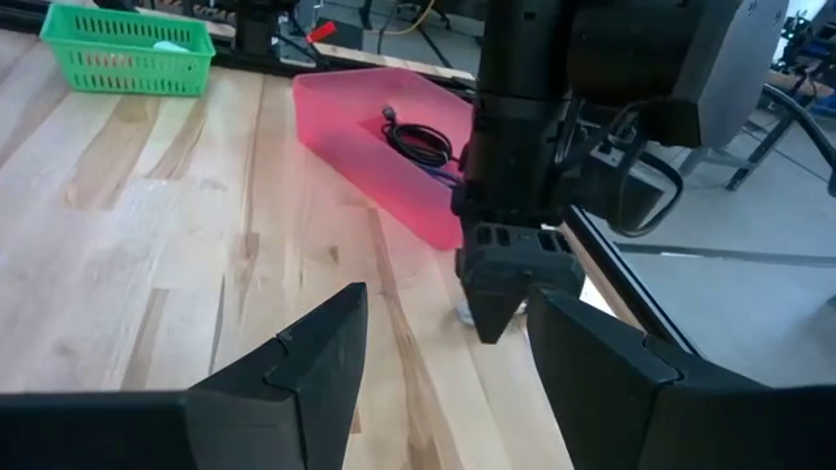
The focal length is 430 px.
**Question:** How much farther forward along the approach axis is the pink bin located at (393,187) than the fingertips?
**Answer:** 0.296 metres along the approach axis.

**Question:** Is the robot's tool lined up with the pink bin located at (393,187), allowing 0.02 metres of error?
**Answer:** no

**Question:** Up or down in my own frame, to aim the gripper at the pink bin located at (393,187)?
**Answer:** Move down.

